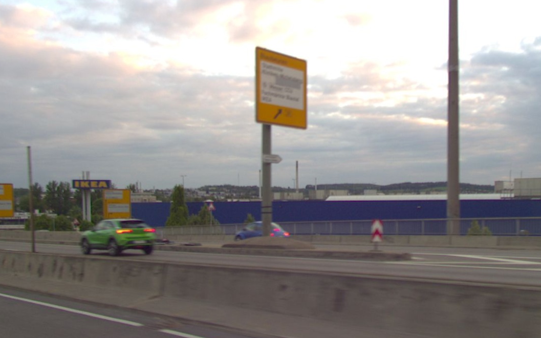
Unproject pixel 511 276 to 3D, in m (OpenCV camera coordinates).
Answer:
(5.93, 2.54, 12.00)

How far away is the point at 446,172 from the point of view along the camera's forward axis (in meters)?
30.4

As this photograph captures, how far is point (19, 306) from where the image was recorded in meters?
11.0

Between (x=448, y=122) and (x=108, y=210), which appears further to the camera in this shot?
(x=108, y=210)

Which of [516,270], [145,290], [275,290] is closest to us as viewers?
[275,290]

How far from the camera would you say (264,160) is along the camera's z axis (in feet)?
70.3

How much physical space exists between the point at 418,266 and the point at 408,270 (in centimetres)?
137

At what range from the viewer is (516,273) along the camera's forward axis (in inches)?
500

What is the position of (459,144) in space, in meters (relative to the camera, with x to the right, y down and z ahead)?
(11.48, -1.49, 30.41)

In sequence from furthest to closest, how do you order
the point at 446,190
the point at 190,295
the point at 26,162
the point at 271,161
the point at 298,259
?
the point at 446,190 → the point at 271,161 → the point at 298,259 → the point at 26,162 → the point at 190,295

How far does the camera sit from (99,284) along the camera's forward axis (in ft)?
36.6

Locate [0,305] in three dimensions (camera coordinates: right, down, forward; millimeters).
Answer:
(-5743, 2854, 11177)

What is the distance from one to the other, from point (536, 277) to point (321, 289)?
7604 millimetres

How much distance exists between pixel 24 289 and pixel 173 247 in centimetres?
764

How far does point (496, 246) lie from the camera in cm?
2276

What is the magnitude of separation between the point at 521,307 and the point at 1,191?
5968cm

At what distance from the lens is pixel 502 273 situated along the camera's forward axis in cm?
1295

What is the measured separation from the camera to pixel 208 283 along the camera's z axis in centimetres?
853

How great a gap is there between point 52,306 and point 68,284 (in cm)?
150

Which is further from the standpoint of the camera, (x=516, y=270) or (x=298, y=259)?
(x=298, y=259)

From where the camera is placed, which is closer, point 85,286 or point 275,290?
point 275,290

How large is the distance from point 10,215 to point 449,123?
46833 millimetres

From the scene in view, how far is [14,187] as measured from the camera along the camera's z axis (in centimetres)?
5642
